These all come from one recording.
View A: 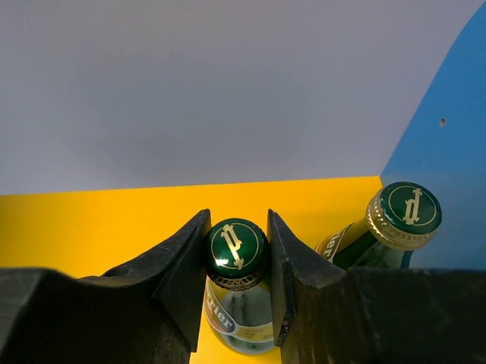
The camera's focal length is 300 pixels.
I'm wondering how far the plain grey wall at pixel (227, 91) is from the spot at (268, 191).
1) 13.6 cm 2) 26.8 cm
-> 1
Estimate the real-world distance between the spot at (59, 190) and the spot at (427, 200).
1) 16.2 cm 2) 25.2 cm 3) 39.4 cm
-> 3
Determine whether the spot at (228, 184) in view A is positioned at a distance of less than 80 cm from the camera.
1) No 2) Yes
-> 2
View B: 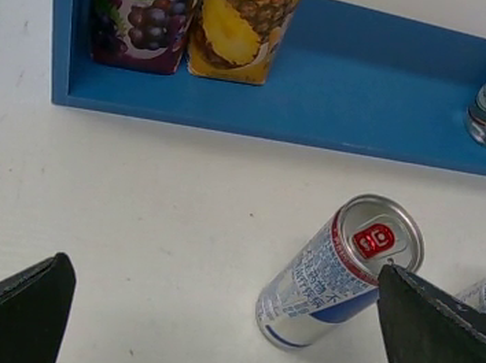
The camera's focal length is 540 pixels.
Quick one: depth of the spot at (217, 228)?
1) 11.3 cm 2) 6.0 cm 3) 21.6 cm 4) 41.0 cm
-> 4
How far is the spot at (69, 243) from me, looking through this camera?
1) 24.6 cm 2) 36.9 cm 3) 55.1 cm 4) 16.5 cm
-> 2
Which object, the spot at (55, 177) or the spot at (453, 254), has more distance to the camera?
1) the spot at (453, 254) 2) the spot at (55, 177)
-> 1
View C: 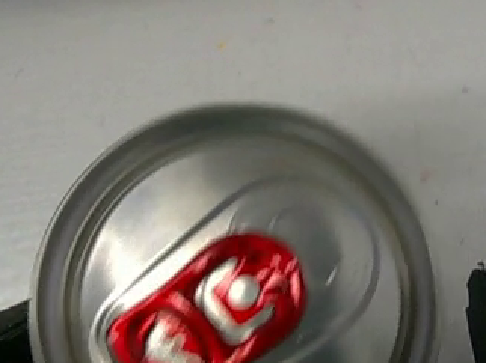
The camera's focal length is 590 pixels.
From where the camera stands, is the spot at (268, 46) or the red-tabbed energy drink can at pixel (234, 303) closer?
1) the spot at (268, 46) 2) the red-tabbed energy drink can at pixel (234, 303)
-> 2
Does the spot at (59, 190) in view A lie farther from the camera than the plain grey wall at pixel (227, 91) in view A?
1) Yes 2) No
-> 1
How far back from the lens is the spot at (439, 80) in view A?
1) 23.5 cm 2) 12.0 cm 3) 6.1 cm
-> 1
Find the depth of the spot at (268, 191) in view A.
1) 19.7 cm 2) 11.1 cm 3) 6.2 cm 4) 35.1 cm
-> 4
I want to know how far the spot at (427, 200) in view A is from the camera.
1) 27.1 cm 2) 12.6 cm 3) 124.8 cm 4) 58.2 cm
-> 2
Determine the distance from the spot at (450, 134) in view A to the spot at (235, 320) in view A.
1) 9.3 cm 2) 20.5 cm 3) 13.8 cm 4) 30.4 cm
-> 2
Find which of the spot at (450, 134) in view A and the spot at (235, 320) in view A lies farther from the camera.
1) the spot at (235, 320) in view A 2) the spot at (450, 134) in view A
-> 2
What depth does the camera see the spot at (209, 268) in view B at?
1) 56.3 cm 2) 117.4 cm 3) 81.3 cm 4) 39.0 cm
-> 4
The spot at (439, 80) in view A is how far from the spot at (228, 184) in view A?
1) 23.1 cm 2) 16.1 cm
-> 1
